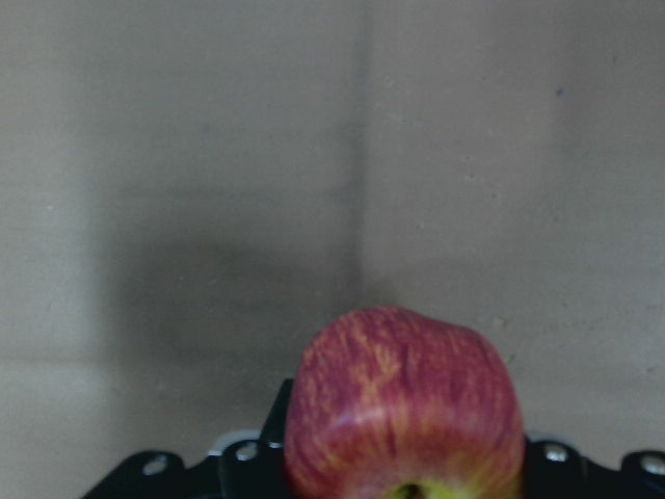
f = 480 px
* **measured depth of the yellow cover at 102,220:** Not in frame.
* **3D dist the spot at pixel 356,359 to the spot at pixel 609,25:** 118 mm.
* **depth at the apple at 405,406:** 102 mm.
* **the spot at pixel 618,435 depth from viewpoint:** 157 mm.
